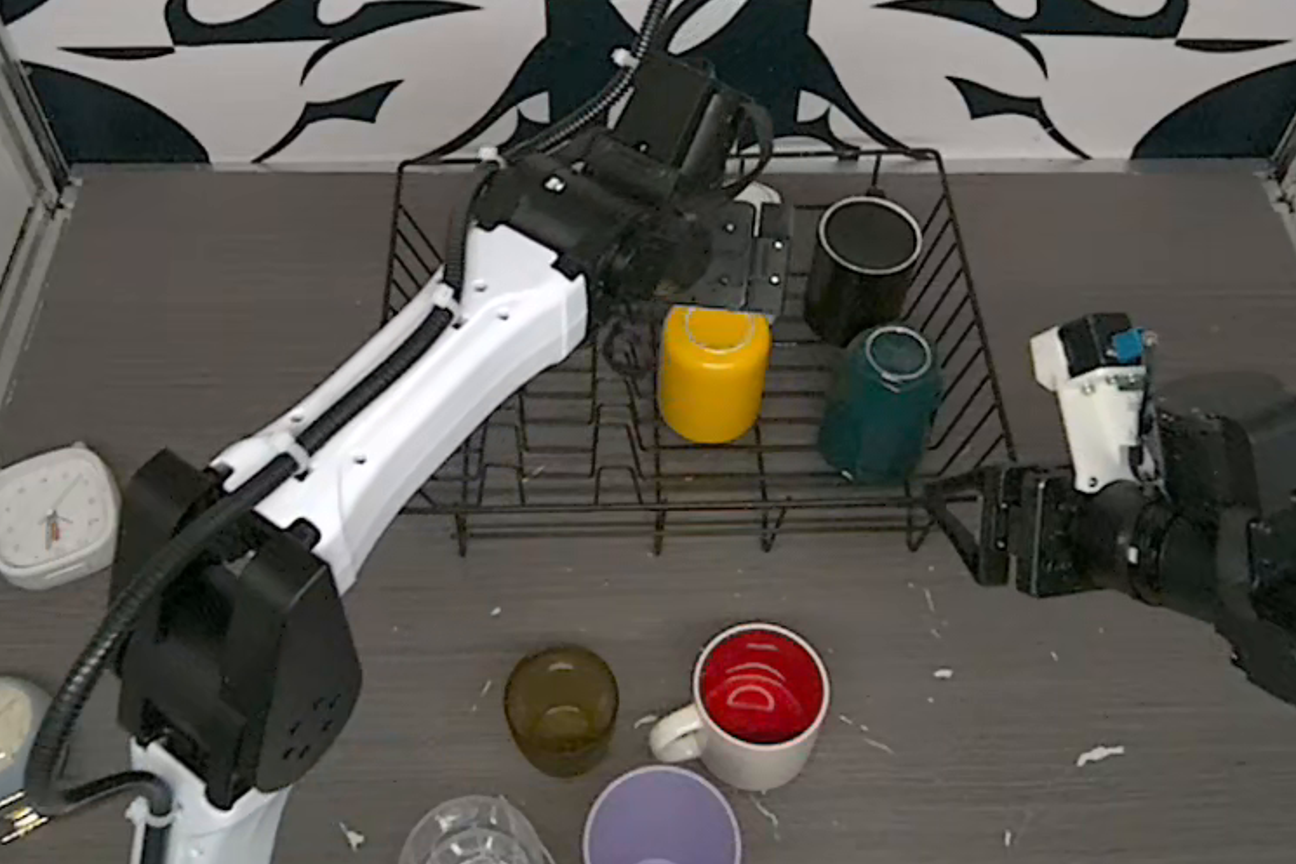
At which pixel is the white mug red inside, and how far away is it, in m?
(761, 701), 0.896 m
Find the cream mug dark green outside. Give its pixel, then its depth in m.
(888, 376), 0.921 m
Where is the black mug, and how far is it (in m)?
(868, 249), 1.018 m
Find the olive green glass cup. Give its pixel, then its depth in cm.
(561, 706), 89.5 cm
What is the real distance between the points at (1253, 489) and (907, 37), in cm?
68.0
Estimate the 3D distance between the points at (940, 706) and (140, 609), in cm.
63.2
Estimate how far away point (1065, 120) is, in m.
1.240
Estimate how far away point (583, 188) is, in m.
0.643
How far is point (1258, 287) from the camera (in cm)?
119.6
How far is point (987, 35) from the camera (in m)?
1.179
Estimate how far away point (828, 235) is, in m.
1.025
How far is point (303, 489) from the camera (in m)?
0.517
